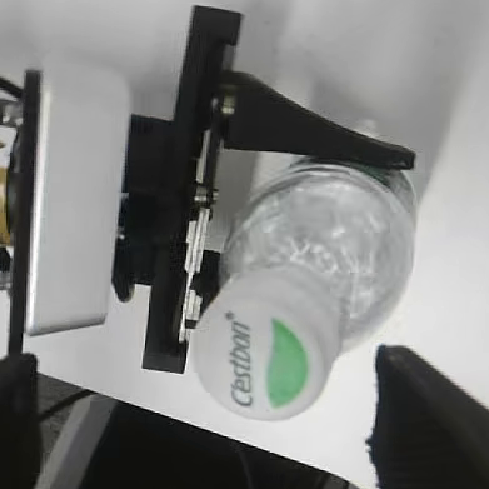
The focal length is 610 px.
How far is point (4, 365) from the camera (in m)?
0.110
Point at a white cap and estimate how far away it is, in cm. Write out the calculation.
Position in the image: (267, 339)
Edges: (226, 407), (313, 277)
Size in the image = √((313 - 226)² + (407 - 277)²) = 156 px
Physical size ≈ 3.7 cm
Depth = focal length × physical size / size in the image = 610 × 3.7 / 156 = 14.5 cm
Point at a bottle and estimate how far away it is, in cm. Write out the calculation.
Position in the image: (317, 258)
Edges: (223, 257), (386, 317)
Size in the image = √((386 - 223)² + (317 - 257)²) = 174 px
Physical size ≈ 5.5 cm
Depth = focal length × physical size / size in the image = 610 × 5.5 / 174 = 19.3 cm
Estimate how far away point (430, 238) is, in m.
0.286
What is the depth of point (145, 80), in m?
0.310
